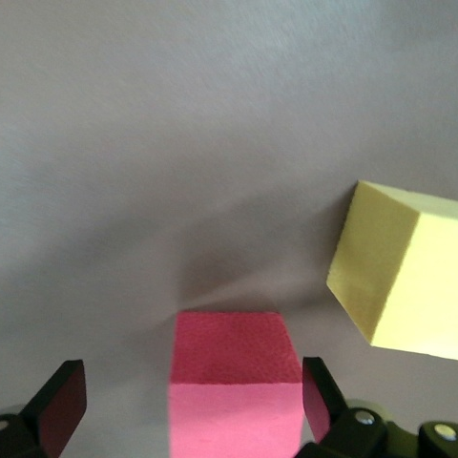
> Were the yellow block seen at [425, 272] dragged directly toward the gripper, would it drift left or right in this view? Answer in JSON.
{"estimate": "left"}
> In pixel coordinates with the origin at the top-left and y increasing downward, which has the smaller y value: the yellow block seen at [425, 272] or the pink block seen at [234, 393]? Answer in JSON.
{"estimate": "the yellow block"}
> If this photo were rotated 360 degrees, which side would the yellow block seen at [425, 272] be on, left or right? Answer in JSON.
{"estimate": "right"}
